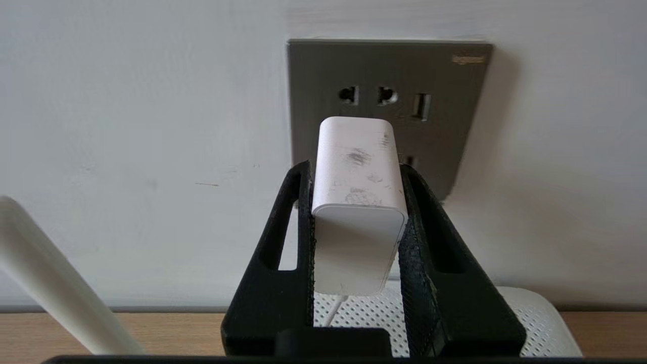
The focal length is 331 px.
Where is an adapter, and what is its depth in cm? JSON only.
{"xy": [354, 222], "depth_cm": 9.7}
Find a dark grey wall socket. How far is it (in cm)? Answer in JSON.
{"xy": [389, 75], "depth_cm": 13.9}
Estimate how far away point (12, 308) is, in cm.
23.6
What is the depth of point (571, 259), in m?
0.229
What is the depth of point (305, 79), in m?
0.139
